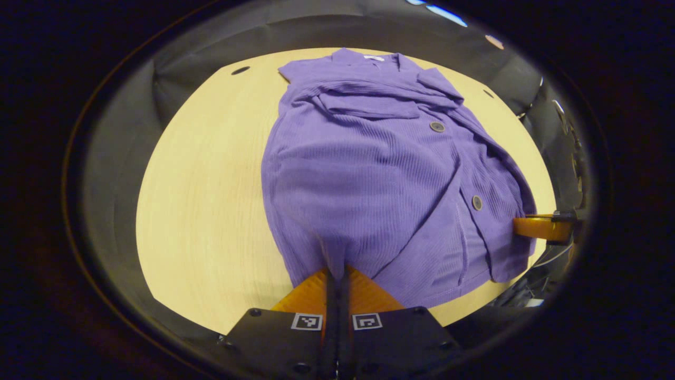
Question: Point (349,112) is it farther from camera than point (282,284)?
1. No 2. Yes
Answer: 2. Yes

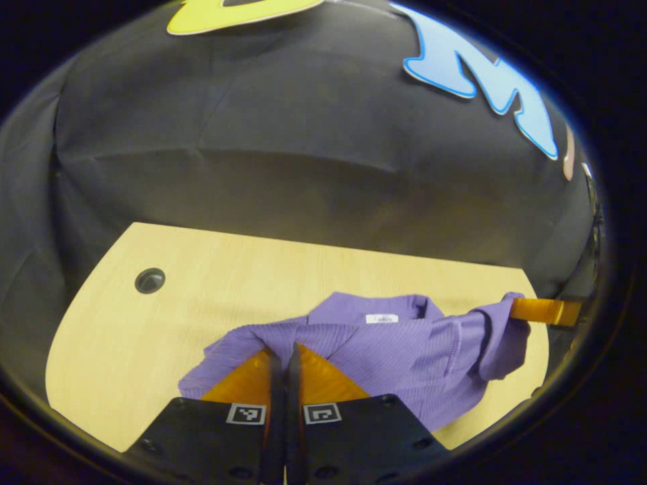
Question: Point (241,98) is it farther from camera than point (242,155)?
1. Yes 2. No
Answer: 2. No

